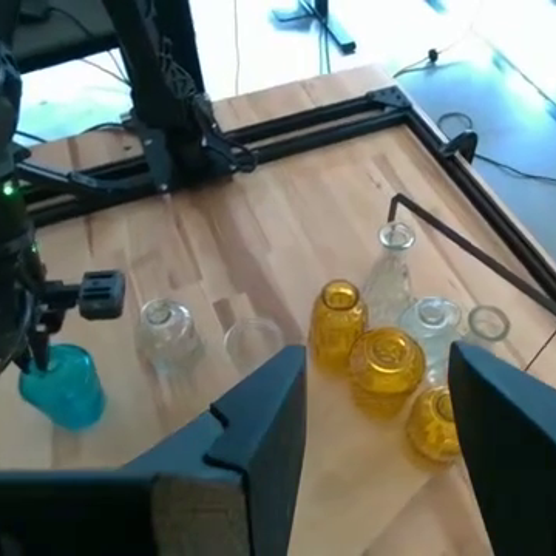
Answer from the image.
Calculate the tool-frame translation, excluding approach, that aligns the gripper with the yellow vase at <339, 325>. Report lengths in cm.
0.5 cm left, then 15.4 cm down
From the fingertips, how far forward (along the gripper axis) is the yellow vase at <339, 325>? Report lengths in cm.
33.6 cm
